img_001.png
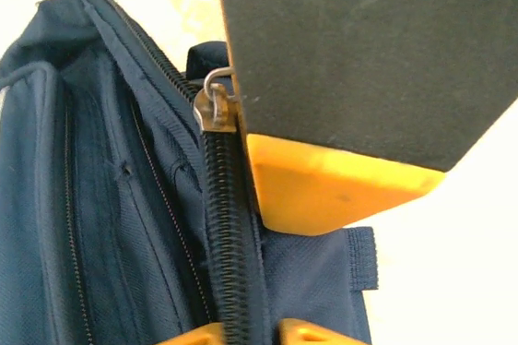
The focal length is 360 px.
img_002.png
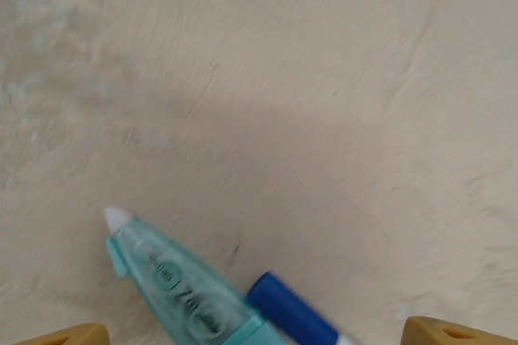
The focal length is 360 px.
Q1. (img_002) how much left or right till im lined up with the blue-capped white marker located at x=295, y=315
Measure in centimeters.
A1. 1.3 centimetres right

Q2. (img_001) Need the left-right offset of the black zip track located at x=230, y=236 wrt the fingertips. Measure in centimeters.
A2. 0.7 centimetres left

